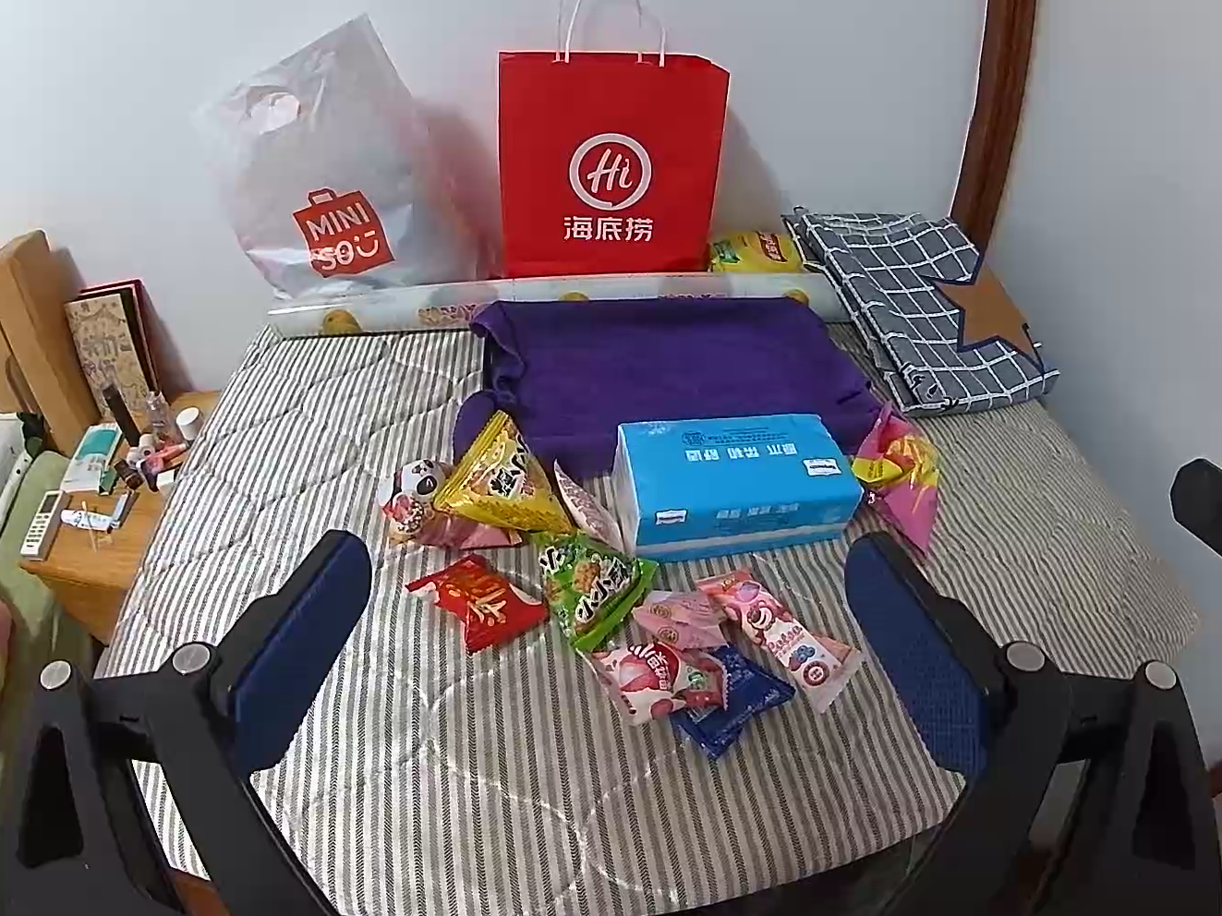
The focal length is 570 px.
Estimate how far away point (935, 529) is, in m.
0.392
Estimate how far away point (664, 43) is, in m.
0.588
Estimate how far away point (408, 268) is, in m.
0.558
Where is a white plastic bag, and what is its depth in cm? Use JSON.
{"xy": [333, 192], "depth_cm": 49.0}
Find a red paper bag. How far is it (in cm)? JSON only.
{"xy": [611, 142], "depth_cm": 54.4}
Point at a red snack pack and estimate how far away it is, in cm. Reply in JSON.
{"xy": [492, 609], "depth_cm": 30.0}
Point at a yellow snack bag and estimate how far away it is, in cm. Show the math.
Pixel: (498, 484)
Edge pixels: (464, 516), (541, 468)
Size in pixels = √((541 - 464)² + (516 - 468)²) = 91 px
Real size ≈ 5.7 cm
Distance from the camera = focal length · real size / size in pixels = 570 · 5.7 / 91 = 35.7 cm
